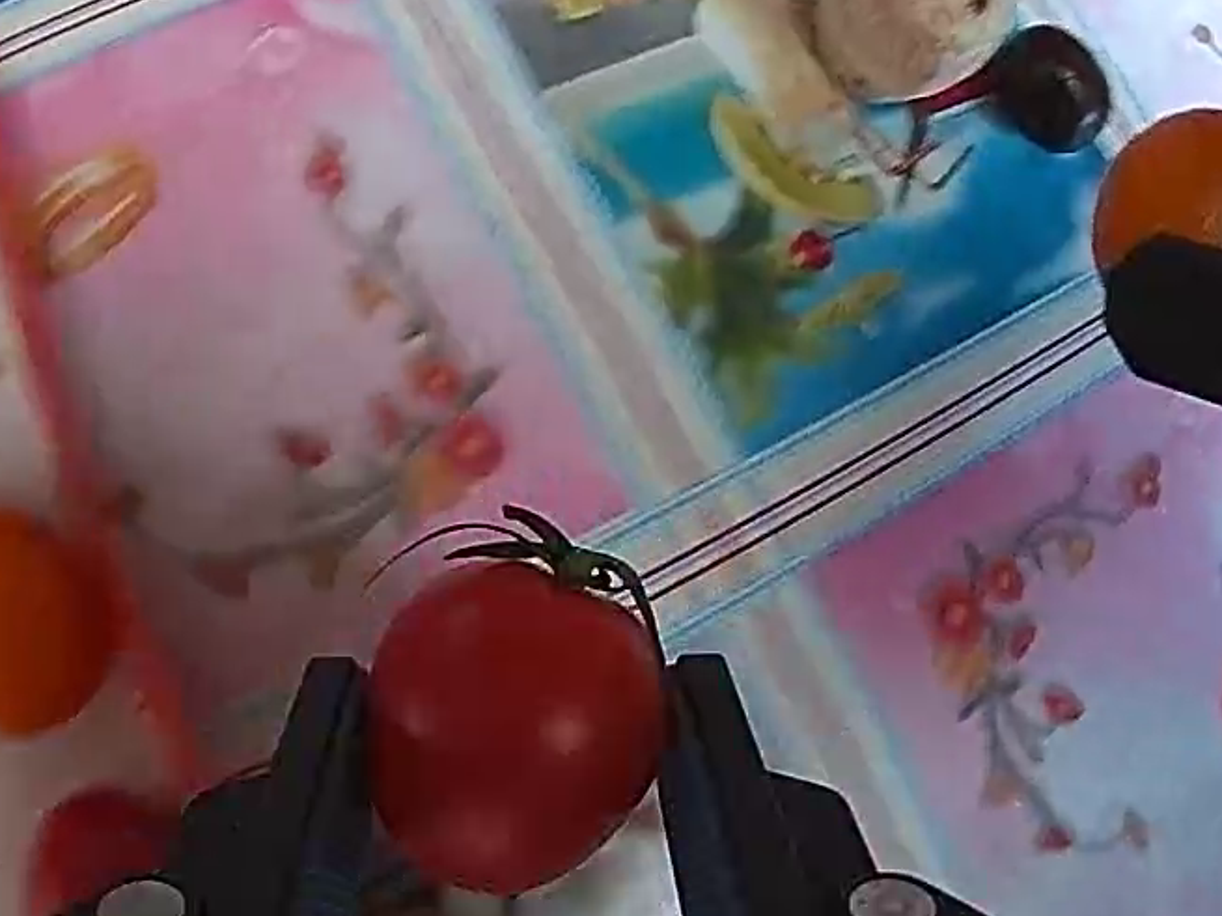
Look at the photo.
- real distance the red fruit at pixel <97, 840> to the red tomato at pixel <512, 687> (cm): 7.9
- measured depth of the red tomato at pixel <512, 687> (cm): 10.5
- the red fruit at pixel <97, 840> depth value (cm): 14.5
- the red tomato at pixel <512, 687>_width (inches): 1.1
